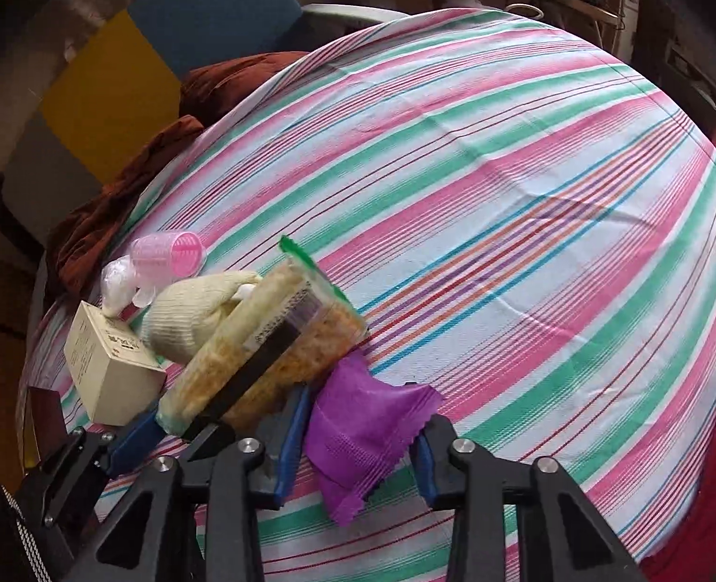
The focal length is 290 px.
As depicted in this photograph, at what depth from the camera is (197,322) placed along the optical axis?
12.1 cm

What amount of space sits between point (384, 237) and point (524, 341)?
0.09 m

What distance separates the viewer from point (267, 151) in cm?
22.1

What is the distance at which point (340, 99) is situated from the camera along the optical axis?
0.22 m

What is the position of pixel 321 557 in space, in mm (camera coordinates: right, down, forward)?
(-18, 134, 99)

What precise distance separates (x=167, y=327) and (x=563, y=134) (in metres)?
0.29

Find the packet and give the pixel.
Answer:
(275, 342)

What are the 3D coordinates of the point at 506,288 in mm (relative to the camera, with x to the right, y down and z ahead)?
(73, -2, 130)

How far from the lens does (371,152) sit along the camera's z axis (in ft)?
0.61

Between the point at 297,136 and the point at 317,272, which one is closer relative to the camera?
the point at 317,272

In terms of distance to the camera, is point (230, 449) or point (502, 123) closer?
point (230, 449)

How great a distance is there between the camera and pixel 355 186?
0.587 feet

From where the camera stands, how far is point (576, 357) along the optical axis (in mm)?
107

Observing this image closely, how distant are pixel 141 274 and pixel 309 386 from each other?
166 millimetres

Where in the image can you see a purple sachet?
(362,437)

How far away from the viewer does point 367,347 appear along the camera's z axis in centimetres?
13.8

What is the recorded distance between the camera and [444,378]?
0.403 feet

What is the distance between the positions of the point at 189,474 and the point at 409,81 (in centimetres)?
30.4

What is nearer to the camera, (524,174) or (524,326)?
(524,326)
